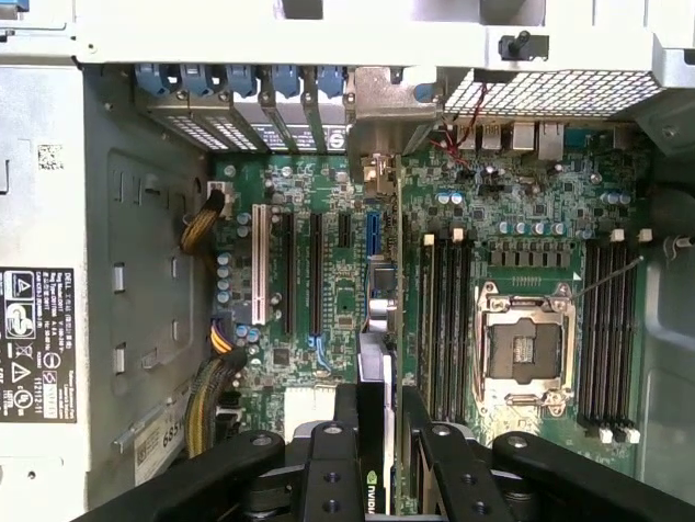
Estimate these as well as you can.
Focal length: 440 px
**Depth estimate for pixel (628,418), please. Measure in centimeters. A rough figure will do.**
About 32 centimeters from the camera.

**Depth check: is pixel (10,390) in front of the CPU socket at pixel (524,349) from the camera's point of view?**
yes

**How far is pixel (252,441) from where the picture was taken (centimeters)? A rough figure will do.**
About 11 centimeters.

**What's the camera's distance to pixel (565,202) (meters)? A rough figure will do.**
I'd estimate 0.32 meters.

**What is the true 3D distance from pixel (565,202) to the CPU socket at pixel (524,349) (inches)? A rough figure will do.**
About 4 inches apart.

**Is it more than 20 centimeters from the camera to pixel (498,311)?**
yes

